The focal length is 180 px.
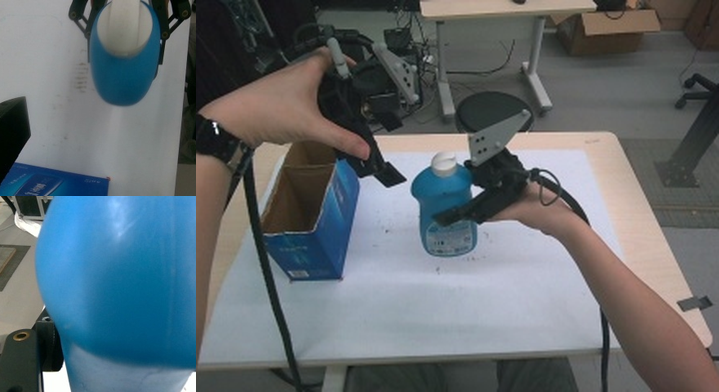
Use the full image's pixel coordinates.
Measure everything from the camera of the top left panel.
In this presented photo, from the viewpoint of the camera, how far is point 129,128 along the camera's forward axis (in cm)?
40.9

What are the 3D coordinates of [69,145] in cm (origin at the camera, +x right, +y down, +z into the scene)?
(-6.7, 11.3, 41.9)

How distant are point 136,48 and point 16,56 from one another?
41.1 cm

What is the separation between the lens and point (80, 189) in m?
0.34

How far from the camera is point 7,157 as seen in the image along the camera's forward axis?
76mm

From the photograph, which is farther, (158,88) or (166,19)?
(158,88)

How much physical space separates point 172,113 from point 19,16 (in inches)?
17.67

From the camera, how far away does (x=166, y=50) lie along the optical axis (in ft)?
1.36

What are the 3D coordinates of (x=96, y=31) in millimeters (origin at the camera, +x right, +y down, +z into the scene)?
(-2, -47, 125)

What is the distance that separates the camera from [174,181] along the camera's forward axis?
1.294ft

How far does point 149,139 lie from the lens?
1.325ft

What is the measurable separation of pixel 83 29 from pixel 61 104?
0.27 metres

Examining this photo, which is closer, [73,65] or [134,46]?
[134,46]

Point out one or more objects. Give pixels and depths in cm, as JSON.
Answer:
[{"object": "box", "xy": [54, 184], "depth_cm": 34.4}, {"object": "bottle", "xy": [125, 77], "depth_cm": 13.2}]

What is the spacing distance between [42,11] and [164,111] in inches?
15.20

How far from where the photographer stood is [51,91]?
43.1cm

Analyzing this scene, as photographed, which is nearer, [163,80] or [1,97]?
[163,80]

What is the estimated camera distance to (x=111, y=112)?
41.5cm
